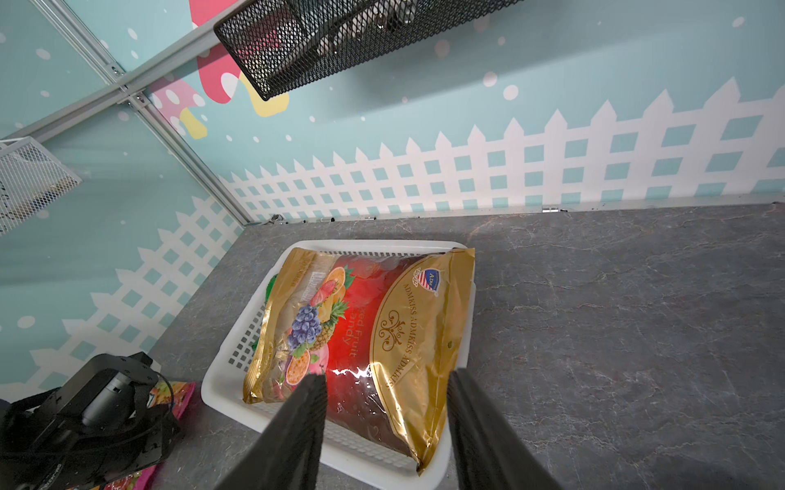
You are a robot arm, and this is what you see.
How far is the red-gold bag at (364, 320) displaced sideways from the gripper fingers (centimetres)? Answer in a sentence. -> Relative to the jaws, the side-to-side position of the red-gold bag at (364, 320) is 2.9 centimetres left.
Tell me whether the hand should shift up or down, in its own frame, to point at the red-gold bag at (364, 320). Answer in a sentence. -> In the tool frame, pointing straight at the red-gold bag at (364, 320) requires the gripper to move down.
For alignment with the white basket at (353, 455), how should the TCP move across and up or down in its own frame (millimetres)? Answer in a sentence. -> To center the white basket at (353, 455) on the tool axis, the gripper moves 35 millimetres left and 214 millimetres down.
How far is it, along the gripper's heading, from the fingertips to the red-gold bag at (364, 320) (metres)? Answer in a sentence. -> In the pointing direction, the distance still to close between the jaws and the red-gold bag at (364, 320) is 0.188 metres.
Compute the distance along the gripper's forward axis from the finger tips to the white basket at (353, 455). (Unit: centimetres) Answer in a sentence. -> The white basket at (353, 455) lies ahead of the gripper tips, along the gripper axis, by 9.1 centimetres.
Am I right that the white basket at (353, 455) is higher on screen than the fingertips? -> No.
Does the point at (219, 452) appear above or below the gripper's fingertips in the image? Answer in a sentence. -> The point at (219, 452) appears below the gripper's fingertips in the image.
